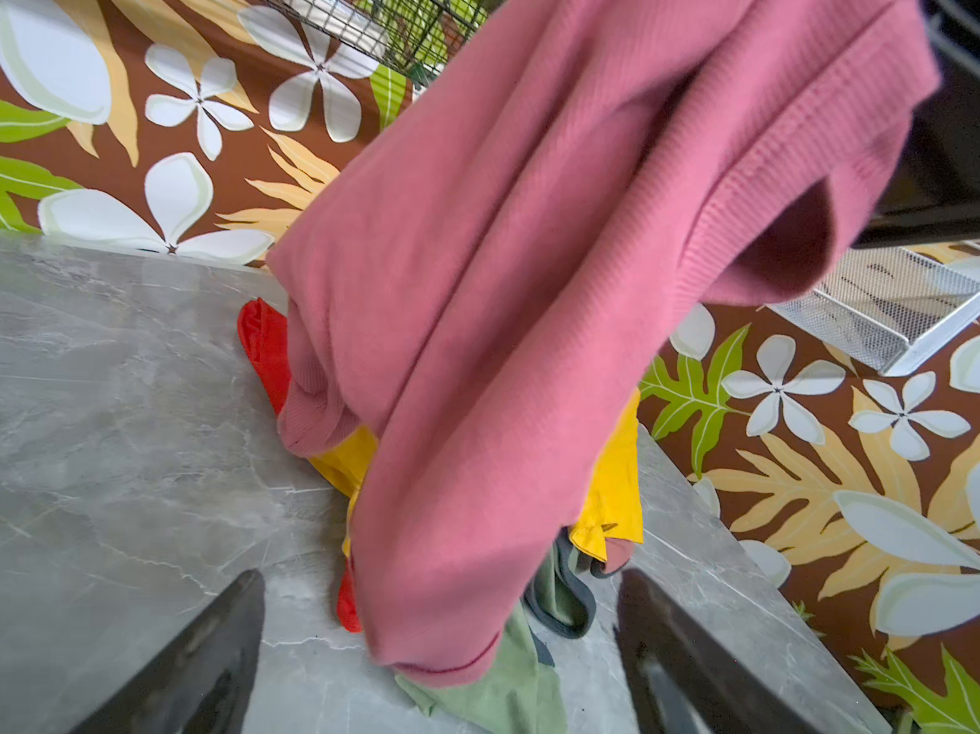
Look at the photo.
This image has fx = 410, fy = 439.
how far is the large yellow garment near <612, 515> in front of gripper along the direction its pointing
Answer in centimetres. about 19.6 centimetres
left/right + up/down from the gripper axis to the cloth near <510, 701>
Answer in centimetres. 4.7 centimetres right / 21.5 centimetres down
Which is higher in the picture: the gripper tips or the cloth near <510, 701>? the gripper tips
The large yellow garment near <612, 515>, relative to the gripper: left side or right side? right
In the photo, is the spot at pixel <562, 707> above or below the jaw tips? below
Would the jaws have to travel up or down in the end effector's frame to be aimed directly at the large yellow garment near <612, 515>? down
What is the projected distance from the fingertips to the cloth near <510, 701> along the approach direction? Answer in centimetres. about 8.4 centimetres
